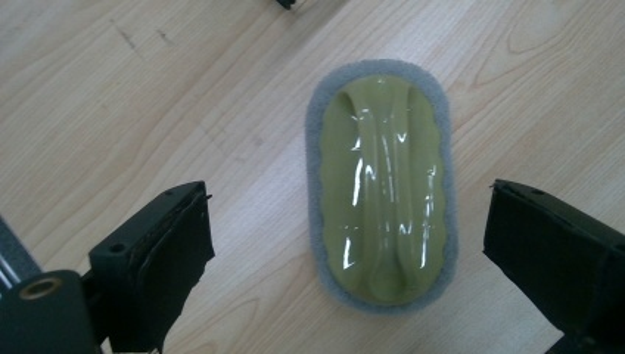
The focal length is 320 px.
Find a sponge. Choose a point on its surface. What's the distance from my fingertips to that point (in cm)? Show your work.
Where the fingertips would meet: at (339, 198), depth ≈ 11.4 cm
Sponge: at (378, 130), depth ≈ 15.2 cm
Forward = object depth - fingertip depth = 15.2 - 11.4 = 3.8 cm
Right of the fingertips ≈ 2.1 cm
Down from the fingertips ≈ -3.0 cm
Distance = √(forward² + right² + down²) = √(3.8² + 2.1² + (-3.0)²) = 5.3 cm
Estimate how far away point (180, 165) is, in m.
0.208
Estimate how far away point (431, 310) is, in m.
0.181
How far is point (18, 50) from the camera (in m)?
0.232
